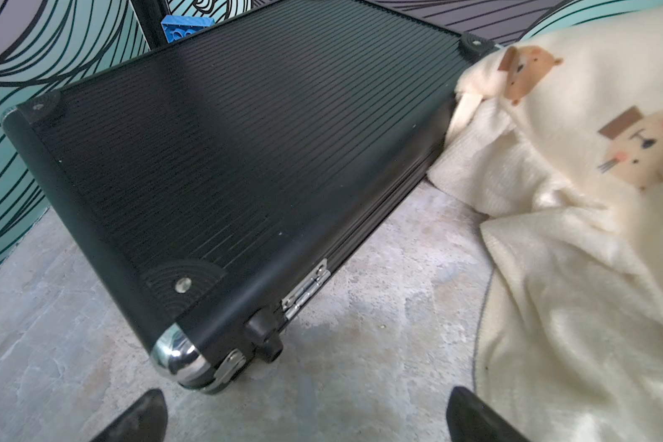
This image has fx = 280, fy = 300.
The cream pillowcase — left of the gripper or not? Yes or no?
no
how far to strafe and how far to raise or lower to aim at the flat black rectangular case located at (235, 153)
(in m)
left: 0.039 meters / up: 0.055 meters
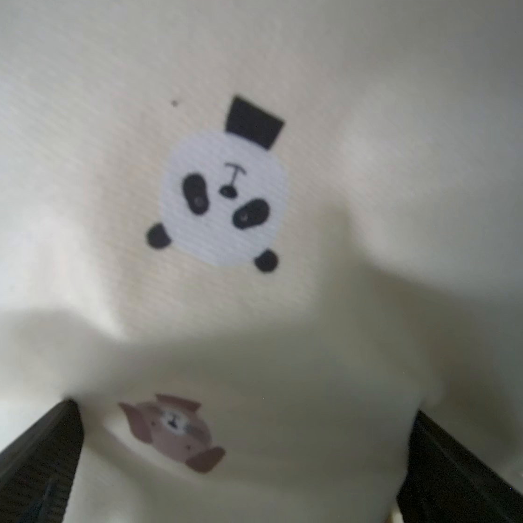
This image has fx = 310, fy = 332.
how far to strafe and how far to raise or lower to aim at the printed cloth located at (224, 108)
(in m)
right: 0.001 meters / up: 0.082 meters
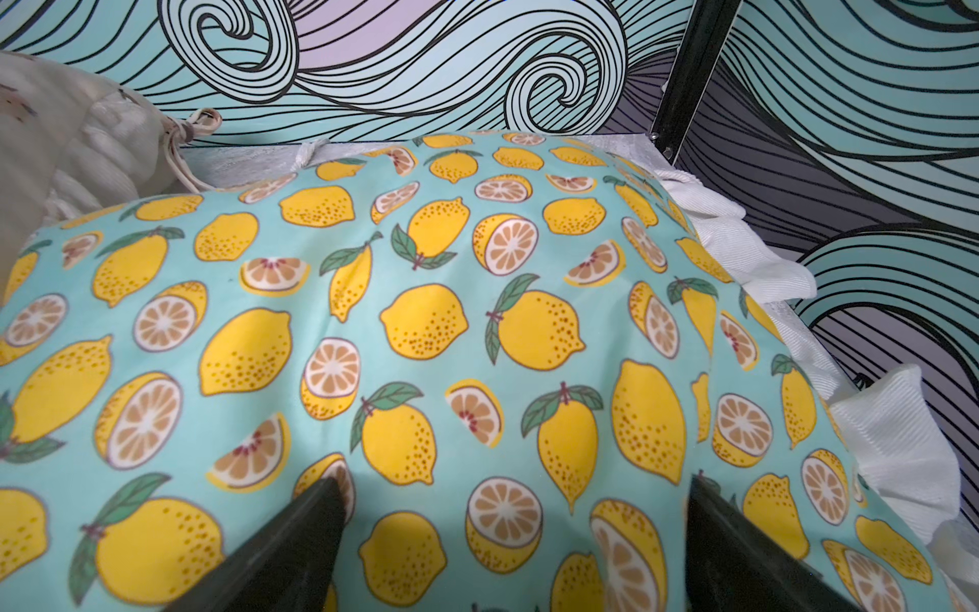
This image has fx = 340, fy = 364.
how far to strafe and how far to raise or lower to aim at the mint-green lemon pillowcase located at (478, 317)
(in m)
left: 0.005 meters / up: 0.037 meters
